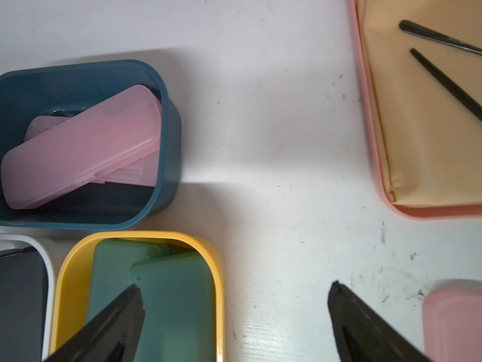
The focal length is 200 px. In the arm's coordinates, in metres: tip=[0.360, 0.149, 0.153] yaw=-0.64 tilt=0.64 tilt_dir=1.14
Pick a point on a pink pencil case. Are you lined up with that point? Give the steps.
Pink pencil case: at (52, 163)
Where the gripper would land if it went straight down: (253, 247)
Gap right in the picture ~ -0.238 m
Gap up in the picture ~ 0.089 m
Picture right, in the arm's axes = (cos(yaw), sin(yaw)) = (cos(-0.64), sin(-0.64)) = (0.802, -0.597)
Picture up, in the arm's axes = (-sin(yaw), cos(yaw)) = (0.597, 0.802)
Move = gap right * picture right + gap up * picture up = -0.238 * (0.802, -0.597) + 0.089 * (0.597, 0.802) = (-0.138, 0.213) m
Goal = tip + move = (0.360, 0.149) + (-0.138, 0.213) = (0.222, 0.362) m
Distance to move = sqrt((-0.138)**2 + 0.213**2) = 0.254 m
Lined up (within 0.02 m)? 0.254 >= 0.02, so no
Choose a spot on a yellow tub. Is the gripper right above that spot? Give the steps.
Yellow tub: at (72, 288)
Where the gripper would land if it went straight down: (253, 247)
Gap right in the picture ~ -0.176 m
Gap up in the picture ~ -0.034 m
Picture right, in the arm's axes = (cos(yaw), sin(yaw)) = (cos(-0.64), sin(-0.64)) = (0.802, -0.597)
Picture up, in the arm's axes = (-sin(yaw), cos(yaw)) = (0.597, 0.802)
Move = gap right * picture right + gap up * picture up = -0.176 * (0.802, -0.597) + (-0.034) * (0.597, 0.802) = (-0.161, 0.078) m
Goal = tip + move = (0.360, 0.149) + (-0.161, 0.078) = (0.199, 0.227) m
Distance to move = sqrt((-0.161)**2 + 0.078**2) = 0.179 m
Lined up (within 0.02 m)? 0.179 >= 0.02, so no
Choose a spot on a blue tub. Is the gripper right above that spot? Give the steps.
Blue tub: at (24, 94)
Where the gripper would land if it went straight down: (253, 247)
Gap right in the picture ~ -0.288 m
Gap up in the picture ~ 0.173 m
Picture right, in the arm's axes = (cos(yaw), sin(yaw)) = (cos(-0.64), sin(-0.64)) = (0.802, -0.597)
Picture up, in the arm's axes = (-sin(yaw), cos(yaw)) = (0.597, 0.802)
Move = gap right * picture right + gap up * picture up = -0.288 * (0.802, -0.597) + 0.173 * (0.597, 0.802) = (-0.128, 0.311) m
Goal = tip + move = (0.360, 0.149) + (-0.128, 0.311) = (0.232, 0.460) m
Distance to move = sqrt((-0.128)**2 + 0.311**2) = 0.336 m
Lined up (within 0.02 m)? 0.336 >= 0.02, so no
